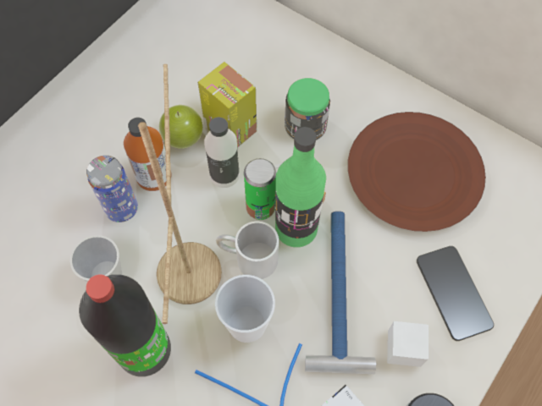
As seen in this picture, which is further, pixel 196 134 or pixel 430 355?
pixel 196 134

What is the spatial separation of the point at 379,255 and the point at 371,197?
108mm

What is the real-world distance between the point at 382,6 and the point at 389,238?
43.9 centimetres

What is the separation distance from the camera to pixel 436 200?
1156mm

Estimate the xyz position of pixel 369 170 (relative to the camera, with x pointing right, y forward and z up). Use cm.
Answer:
(18.2, 117.9, 6.0)

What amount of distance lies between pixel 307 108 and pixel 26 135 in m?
0.540

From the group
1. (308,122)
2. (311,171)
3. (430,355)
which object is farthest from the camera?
(308,122)

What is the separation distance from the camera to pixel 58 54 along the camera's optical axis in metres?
1.251

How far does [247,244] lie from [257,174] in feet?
0.469

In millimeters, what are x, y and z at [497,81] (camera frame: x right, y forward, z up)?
(412, 1166, 221)

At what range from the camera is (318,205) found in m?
0.999

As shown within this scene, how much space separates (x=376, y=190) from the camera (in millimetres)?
1160

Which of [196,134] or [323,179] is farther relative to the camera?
[196,134]

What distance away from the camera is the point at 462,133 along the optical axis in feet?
3.952

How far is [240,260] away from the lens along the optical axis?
3.440 feet

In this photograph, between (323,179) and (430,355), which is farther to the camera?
(430,355)

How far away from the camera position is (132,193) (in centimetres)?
110.0

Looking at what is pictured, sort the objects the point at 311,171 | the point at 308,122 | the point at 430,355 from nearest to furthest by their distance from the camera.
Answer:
the point at 311,171, the point at 430,355, the point at 308,122

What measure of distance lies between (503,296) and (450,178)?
234mm

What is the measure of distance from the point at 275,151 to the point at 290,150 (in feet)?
0.090

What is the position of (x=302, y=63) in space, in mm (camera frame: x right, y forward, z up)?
(64, 1298, 282)

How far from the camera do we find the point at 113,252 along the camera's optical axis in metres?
1.060

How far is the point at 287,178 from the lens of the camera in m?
0.939
